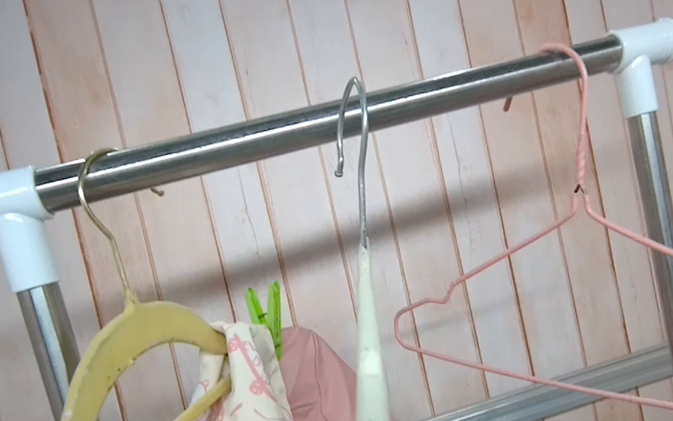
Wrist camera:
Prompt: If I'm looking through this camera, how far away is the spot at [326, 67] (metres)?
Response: 0.616 m

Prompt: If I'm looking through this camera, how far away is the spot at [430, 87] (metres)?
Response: 0.312 m

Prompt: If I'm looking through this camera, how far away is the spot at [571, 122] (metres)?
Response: 0.635 m

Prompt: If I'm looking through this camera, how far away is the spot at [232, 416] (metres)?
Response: 0.287 m

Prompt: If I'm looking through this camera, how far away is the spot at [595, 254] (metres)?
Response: 0.631 m

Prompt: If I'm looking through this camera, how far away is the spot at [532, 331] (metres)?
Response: 0.620 m

